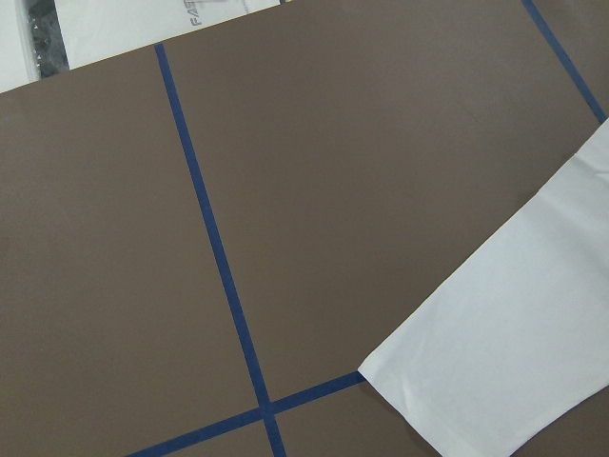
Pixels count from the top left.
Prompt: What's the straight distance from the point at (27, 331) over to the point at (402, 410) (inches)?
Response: 13.3 inches or so.

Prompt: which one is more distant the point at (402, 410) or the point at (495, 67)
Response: The point at (495, 67) is farther.

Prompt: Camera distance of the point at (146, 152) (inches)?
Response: Roughly 17.6 inches.

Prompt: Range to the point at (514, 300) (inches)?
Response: The camera is 15.3 inches from the point at (514, 300).

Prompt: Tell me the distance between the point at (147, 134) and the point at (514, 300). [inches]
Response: Best guess: 15.2 inches.

